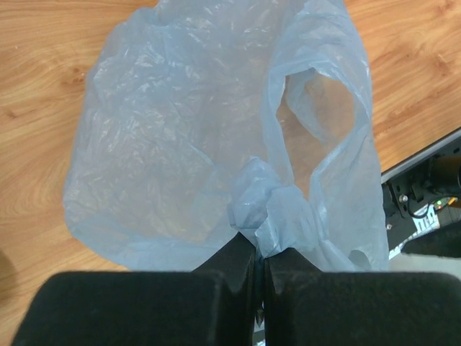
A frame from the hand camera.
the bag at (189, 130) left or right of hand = left
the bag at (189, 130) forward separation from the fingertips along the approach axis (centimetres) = 17.7
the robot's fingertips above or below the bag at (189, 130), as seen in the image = below
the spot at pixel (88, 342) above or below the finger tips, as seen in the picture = below
